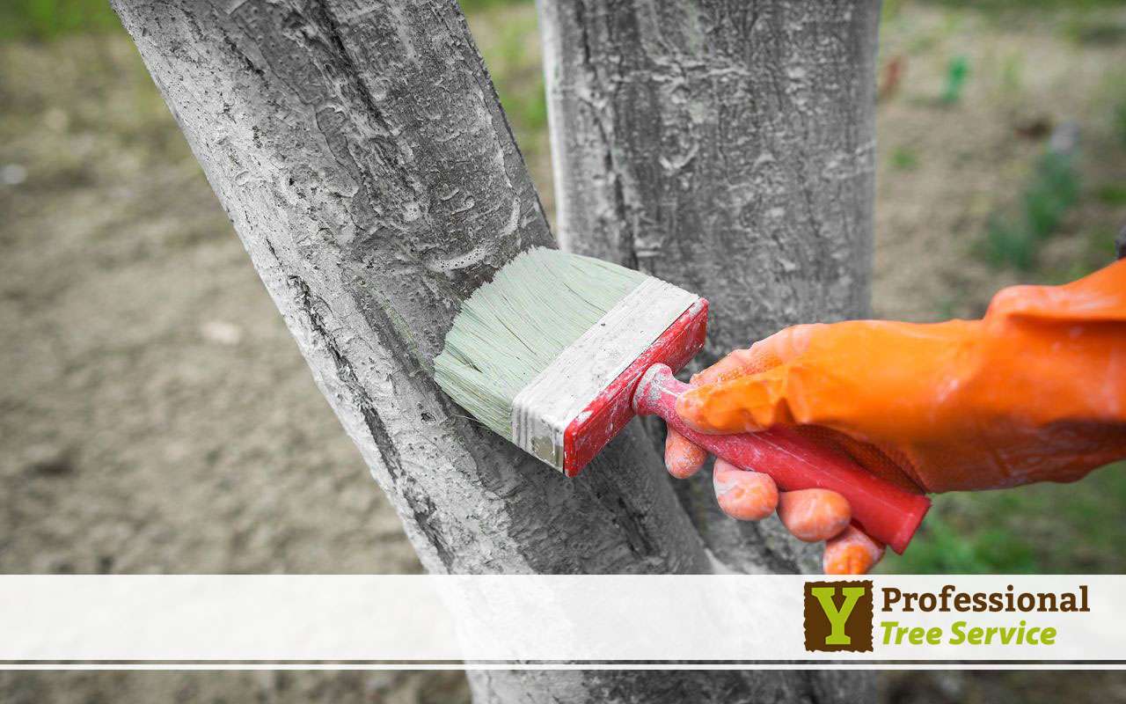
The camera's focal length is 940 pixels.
Q1. What would the paint brush located at (614, 373) measure tip to tip? Answer in centimeters.
A1. About 20.9 cm, I think.

Q2. Which measures more along its longest side: the metal ferrule of brush located at (594, 370) or the red brush handle located at (794, 463)?
A2. The red brush handle is larger.

Q3. I need the width of the paint brush located at (614, 373). Answer in centimeters.
A3. Best guess: 8.8 cm.

Q4. what is distance of the metal ferrule of brush located at (594, 370) to the camera
Answer in centimeters.
A4. Estimated at 38.5 cm.

Q5. How far from the camera would you say the paint brush located at (614, 373) is? Answer in centimeters.
A5. That's 38.4 cm.

